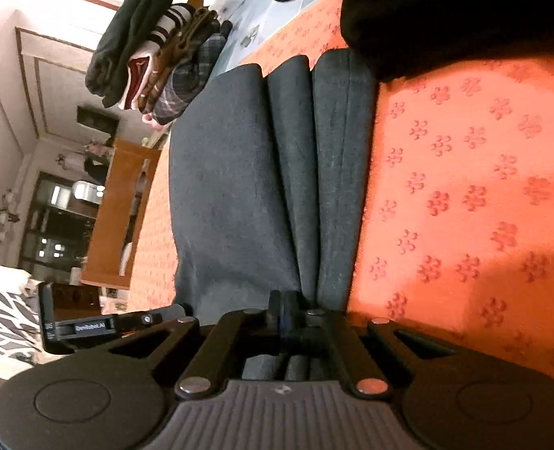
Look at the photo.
Operator: If I'm looking through this camera, how far away is the point at x=358, y=207, in inches? Round it. Number only.
Robot: 6
Operator: Is the point at x=489, y=344 in front of the point at x=372, y=155, as seen from the camera? Yes or no?
Robot: Yes.
Operator: Which has more distance from the camera: the point at x=325, y=199 or the point at x=53, y=263?
Robot: point at x=53, y=263
Operator: I wonder if the point at x=496, y=134 is further away from the camera than the point at x=394, y=198. Yes or no?
Robot: No.
